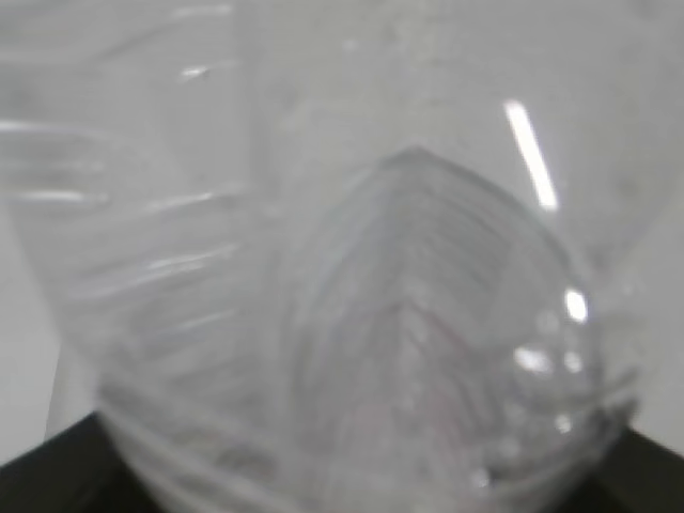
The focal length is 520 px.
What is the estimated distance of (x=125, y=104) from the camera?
0.430m

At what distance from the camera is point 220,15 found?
1.472 feet

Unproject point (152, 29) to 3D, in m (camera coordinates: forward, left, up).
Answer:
(0.450, 0.164, 0.177)

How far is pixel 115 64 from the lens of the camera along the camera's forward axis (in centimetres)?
44.2

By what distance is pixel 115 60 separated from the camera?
443 millimetres

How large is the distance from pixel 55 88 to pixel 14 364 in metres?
0.221

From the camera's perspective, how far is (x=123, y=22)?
448 millimetres

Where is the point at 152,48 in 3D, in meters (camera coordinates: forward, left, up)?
(0.446, 0.162, 0.159)

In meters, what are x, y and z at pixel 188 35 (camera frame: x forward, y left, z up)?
(0.446, 0.132, 0.170)

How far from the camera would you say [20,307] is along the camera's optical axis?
41.7 cm

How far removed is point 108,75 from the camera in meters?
0.438

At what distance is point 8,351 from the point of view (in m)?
0.411

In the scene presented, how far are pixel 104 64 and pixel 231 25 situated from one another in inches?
4.35

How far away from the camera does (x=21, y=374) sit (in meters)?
0.427
